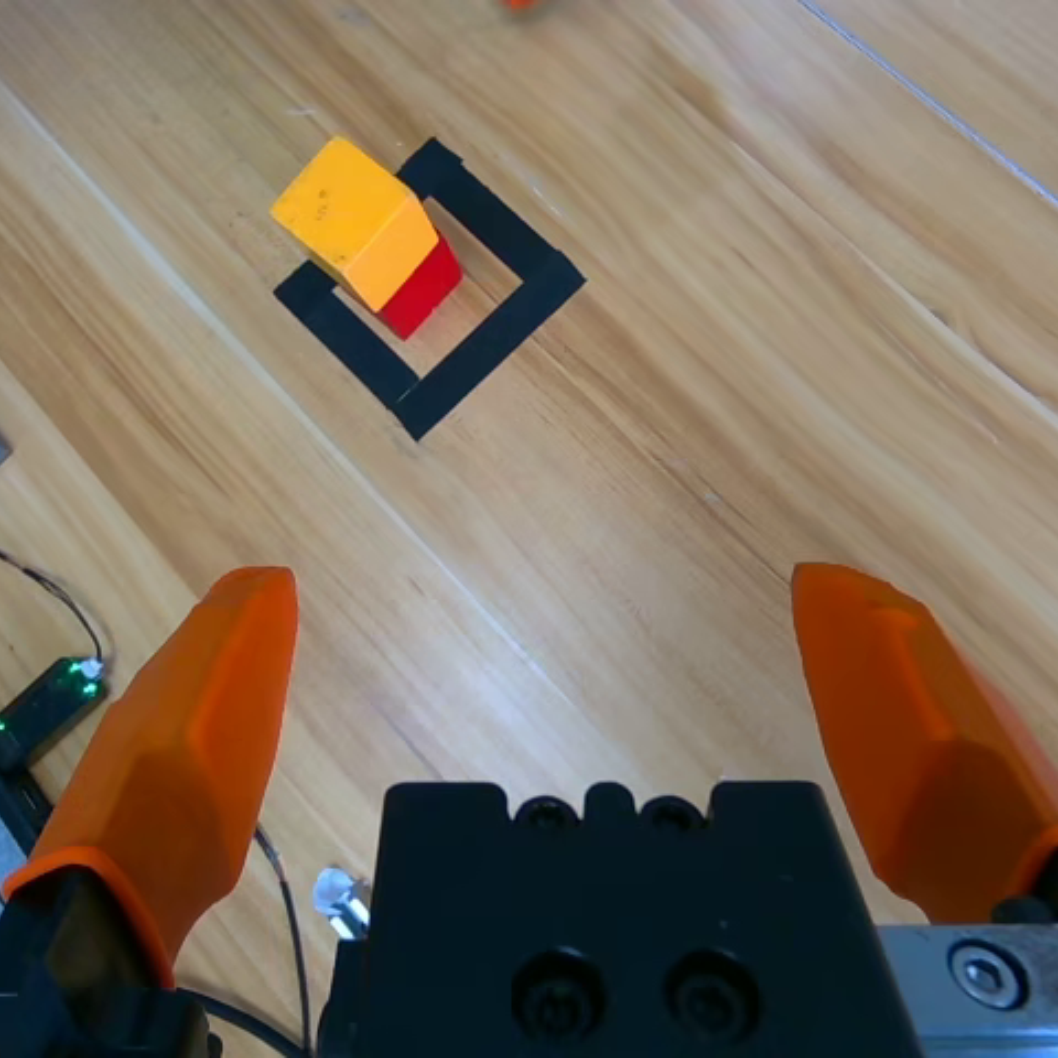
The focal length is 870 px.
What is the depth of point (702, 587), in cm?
35.3
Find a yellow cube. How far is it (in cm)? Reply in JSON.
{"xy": [347, 208], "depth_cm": 31.1}
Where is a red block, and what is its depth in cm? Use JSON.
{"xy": [435, 276], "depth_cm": 36.4}
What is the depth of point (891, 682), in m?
0.114
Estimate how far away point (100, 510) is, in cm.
39.9
